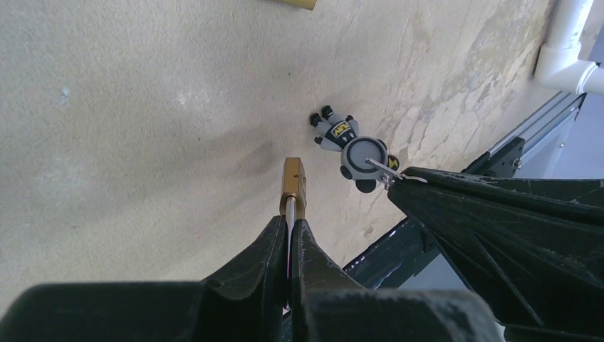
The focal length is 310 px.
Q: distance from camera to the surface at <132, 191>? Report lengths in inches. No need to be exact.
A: 6 inches
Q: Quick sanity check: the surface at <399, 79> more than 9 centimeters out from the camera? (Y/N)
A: Y
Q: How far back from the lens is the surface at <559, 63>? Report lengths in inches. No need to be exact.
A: 13 inches
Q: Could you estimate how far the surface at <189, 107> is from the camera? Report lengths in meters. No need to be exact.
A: 0.14 meters
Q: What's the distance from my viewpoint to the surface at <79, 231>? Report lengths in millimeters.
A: 141 millimeters
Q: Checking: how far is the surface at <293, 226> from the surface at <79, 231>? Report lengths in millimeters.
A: 100 millimeters
